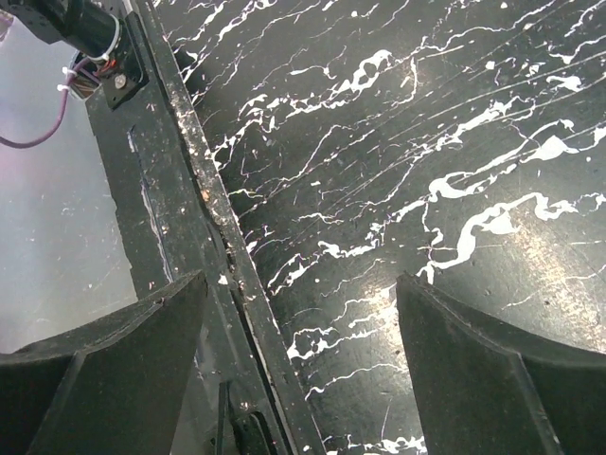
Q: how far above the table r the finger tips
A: 16.2cm
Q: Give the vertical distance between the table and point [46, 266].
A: 0.0cm
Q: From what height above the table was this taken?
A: 29.6cm
